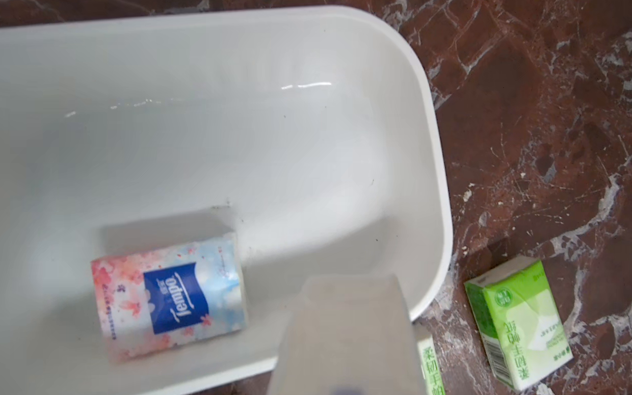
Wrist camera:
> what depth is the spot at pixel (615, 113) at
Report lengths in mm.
274
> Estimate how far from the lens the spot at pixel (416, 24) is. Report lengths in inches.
10.1
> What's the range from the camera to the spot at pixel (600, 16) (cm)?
27.6
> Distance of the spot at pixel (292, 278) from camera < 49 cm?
yes
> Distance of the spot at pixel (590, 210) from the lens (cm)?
26.6
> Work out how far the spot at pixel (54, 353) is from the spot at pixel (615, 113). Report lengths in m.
0.434
